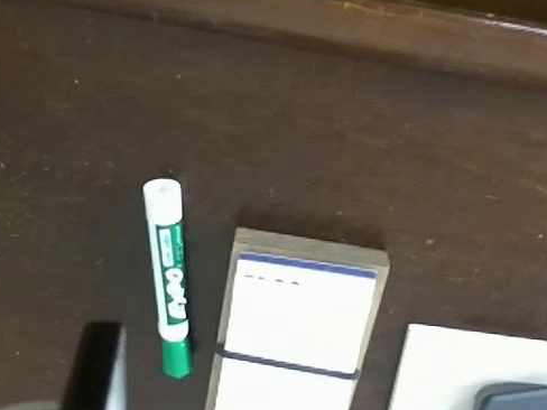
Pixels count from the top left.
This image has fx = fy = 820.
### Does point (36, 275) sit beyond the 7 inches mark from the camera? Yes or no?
Yes.

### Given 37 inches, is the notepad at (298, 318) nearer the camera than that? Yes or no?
Yes.

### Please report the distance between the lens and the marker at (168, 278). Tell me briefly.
Its depth is about 17.1 inches.

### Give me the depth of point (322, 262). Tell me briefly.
Roughly 16.5 inches.

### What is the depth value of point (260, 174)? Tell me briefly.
Somewhere near 16.6 inches.

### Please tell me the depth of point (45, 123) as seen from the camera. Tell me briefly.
Around 16.2 inches.

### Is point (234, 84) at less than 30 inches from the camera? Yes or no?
Yes.

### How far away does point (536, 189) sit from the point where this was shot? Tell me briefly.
About 16.5 inches from the camera.

